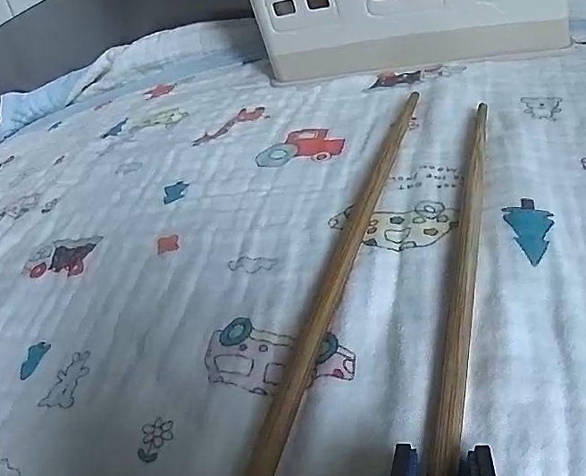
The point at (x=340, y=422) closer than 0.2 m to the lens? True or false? True.
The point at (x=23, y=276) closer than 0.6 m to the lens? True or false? True.
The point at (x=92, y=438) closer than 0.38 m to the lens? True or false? True.
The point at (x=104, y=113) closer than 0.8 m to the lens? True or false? True.
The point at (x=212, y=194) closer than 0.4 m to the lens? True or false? True.
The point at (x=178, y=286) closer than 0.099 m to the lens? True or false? False.
